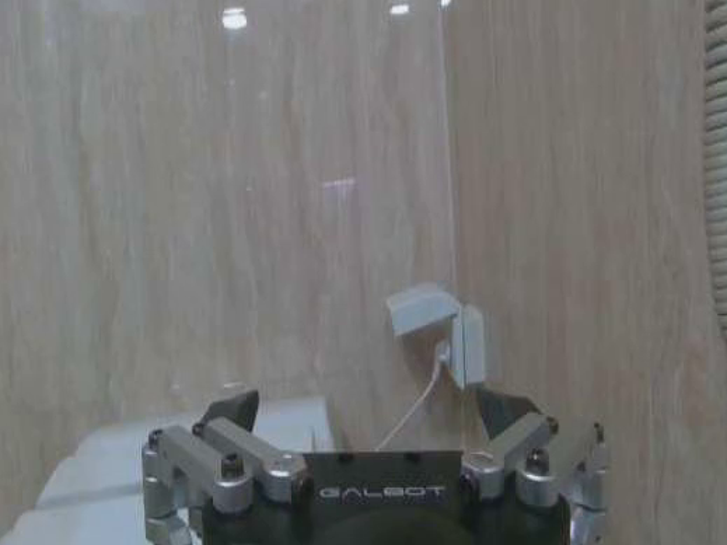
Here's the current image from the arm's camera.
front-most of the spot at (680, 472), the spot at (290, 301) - The spot at (680, 472)
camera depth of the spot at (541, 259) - 0.56 meters
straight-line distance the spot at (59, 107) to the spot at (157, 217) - 0.24 meters
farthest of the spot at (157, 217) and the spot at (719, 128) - The spot at (157, 217)
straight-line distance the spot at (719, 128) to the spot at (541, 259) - 0.32 meters
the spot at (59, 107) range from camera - 0.83 meters
